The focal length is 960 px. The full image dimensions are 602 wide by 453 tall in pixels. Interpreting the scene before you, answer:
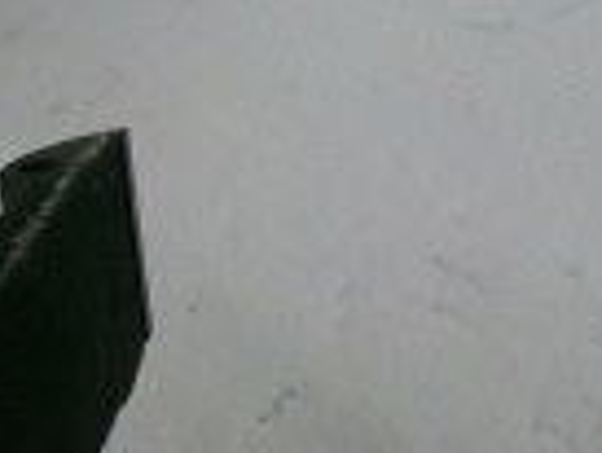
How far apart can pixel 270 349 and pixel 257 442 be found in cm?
1.9

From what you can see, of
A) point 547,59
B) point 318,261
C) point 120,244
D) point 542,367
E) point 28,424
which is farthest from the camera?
point 547,59

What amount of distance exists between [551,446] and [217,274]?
0.236ft

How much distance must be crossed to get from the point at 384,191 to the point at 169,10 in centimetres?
8.1

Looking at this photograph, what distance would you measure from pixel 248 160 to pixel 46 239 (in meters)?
0.119

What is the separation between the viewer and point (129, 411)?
0.570 feet

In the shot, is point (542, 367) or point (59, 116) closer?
point (542, 367)

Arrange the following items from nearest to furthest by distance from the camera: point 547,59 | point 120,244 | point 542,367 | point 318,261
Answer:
point 120,244, point 542,367, point 318,261, point 547,59

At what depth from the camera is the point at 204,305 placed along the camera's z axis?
18.6 cm

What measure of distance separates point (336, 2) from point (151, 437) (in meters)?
0.121

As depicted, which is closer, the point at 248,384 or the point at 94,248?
the point at 94,248

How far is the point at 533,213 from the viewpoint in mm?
191

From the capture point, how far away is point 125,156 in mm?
117

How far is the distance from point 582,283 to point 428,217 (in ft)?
0.111

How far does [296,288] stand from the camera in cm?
18.6

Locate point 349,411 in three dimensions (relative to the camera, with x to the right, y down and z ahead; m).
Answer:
(0.009, 0.033, 0.168)

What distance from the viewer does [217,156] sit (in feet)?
0.690

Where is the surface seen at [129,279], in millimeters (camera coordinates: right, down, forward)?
(-20, 6, 116)

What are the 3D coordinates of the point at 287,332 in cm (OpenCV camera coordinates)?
(-0.2, 2.0, 18.0)

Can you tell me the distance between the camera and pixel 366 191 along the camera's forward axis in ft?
0.654

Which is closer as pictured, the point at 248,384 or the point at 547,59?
the point at 248,384

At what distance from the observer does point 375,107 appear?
0.214 m

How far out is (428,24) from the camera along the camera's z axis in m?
0.231
